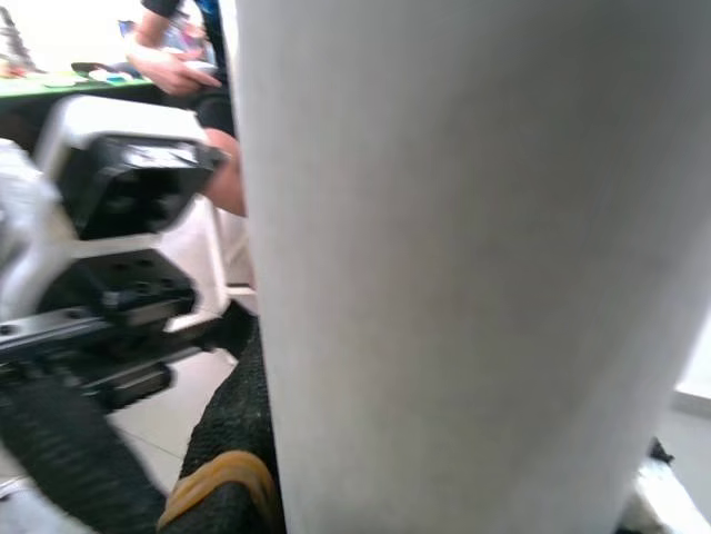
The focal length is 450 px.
<question>Estimate the true distance between the spot at column 320, row 388 and the spot at column 407, row 63. (in centimetres)</question>
<answer>4 centimetres</answer>
<question>Judging from the image, how far is the spot at column 586, row 488 from the spot at column 657, row 488? (in centimetres)</question>
<answer>2 centimetres</answer>
<question>Depth order question: does the spot at column 657, row 488 come after the spot at column 407, row 63 going away from the camera? Reply YES or NO.</question>
<answer>YES</answer>
<question>Which is at less depth: the spot at column 181, row 177 or the spot at column 320, row 388?</question>
<answer>The spot at column 320, row 388</answer>
<question>From this vantage point, how far off is the spot at column 586, row 488? (in centimetres)</question>
<answer>7 centimetres</answer>
<question>Check: the spot at column 190, row 157 nearer than 20 centimetres to camera? Reply YES or NO.</question>
<answer>YES</answer>
